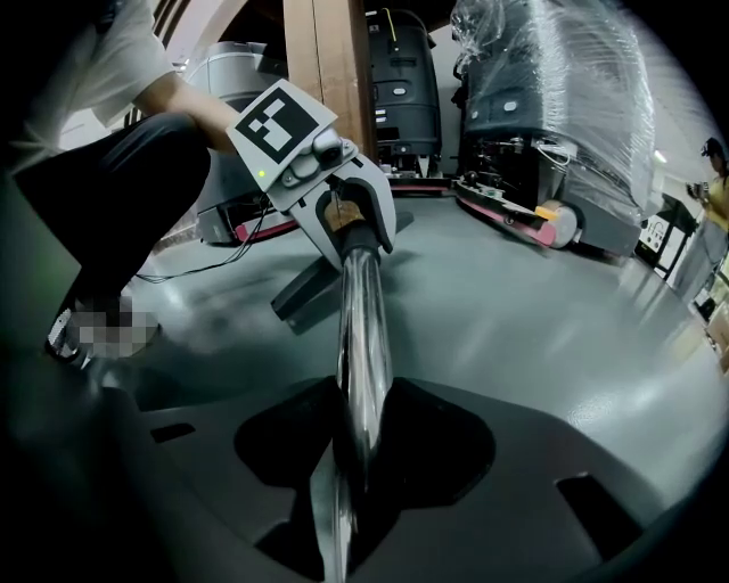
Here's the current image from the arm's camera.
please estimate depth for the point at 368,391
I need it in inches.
Around 3.5 inches.
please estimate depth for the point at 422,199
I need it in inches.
Around 30.5 inches.
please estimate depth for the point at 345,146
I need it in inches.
Around 5.4 inches.
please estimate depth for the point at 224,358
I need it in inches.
Around 7.5 inches.
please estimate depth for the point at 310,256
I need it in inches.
Around 15.1 inches.
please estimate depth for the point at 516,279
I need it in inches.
Around 10.7 inches.
